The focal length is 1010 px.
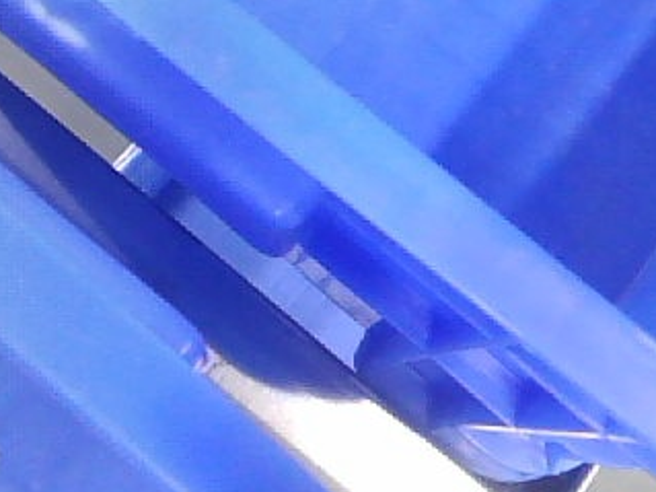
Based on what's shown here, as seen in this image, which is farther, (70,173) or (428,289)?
(70,173)

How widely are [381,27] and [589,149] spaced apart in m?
0.09

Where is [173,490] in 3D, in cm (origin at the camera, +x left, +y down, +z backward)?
(2.3, 3.7, -15.8)

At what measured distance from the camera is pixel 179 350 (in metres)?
0.16

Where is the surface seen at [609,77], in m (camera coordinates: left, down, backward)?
(-0.102, -0.061, -0.362)

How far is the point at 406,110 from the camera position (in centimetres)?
35.0

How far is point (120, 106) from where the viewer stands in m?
0.19

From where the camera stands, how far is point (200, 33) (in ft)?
0.57

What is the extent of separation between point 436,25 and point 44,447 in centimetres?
19.3

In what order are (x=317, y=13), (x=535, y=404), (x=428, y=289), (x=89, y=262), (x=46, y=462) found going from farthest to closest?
(x=317, y=13) → (x=46, y=462) → (x=535, y=404) → (x=428, y=289) → (x=89, y=262)

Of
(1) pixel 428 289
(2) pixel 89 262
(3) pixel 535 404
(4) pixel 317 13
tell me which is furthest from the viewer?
(4) pixel 317 13

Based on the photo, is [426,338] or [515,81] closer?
[426,338]

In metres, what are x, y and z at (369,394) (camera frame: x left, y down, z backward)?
(-0.013, 0.045, -0.317)

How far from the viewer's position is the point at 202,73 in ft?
0.57

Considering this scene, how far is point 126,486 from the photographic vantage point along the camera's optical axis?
1.007 ft

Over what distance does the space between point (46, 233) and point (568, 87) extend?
0.794 ft

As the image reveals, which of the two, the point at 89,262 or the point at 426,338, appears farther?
the point at 426,338

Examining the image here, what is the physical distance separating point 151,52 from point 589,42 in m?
0.23

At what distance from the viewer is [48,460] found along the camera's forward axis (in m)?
0.30

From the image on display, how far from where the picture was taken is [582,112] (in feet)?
1.17

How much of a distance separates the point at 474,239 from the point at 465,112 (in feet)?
0.62

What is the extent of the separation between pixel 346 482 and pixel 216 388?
156 mm

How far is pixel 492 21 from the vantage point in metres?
0.36
